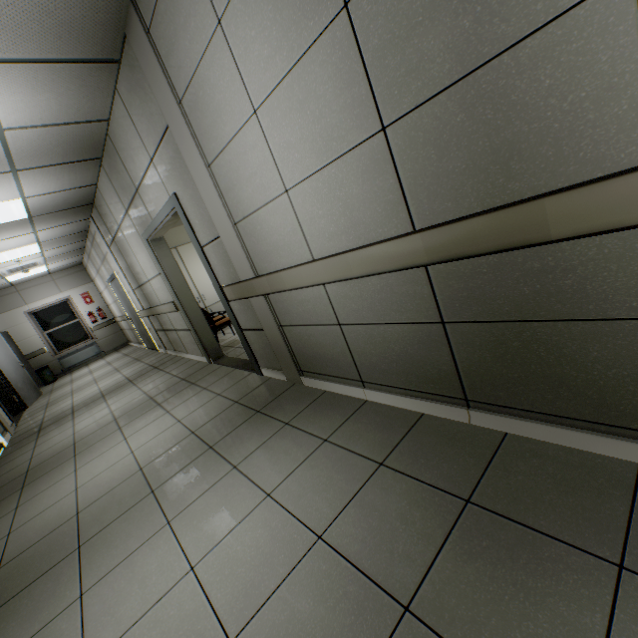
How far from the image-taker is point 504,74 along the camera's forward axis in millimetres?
1061

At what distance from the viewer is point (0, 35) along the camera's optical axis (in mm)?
2162

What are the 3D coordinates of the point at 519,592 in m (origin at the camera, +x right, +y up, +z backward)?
(0.67, -0.91, -1.06)

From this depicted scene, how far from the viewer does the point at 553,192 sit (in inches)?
42.3

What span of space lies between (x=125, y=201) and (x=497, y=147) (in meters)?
5.02

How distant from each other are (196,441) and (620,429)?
2.92 metres

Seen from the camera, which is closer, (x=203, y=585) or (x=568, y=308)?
(x=568, y=308)

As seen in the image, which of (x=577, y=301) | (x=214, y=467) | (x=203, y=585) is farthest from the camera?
(x=214, y=467)

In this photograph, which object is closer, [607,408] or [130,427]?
[607,408]

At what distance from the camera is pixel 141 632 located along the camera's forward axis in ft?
4.70

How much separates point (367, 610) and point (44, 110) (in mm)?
4536

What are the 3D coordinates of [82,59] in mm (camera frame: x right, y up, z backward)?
(-1964, 2154, -2646)

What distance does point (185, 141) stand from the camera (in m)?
2.63

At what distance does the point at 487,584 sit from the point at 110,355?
43.1ft

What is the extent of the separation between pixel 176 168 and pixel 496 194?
2872mm

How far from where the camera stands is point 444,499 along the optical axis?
1.47 m

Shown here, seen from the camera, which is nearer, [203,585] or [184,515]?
[203,585]

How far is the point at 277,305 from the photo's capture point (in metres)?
2.84

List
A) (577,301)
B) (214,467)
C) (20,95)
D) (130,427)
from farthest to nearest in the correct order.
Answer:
(130,427) → (20,95) → (214,467) → (577,301)

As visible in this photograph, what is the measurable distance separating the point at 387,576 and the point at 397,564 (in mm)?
59

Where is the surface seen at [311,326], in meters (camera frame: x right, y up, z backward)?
(-0.06, -0.06, -2.60)

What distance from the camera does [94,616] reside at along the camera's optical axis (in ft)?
5.26

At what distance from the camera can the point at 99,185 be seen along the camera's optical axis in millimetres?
5223
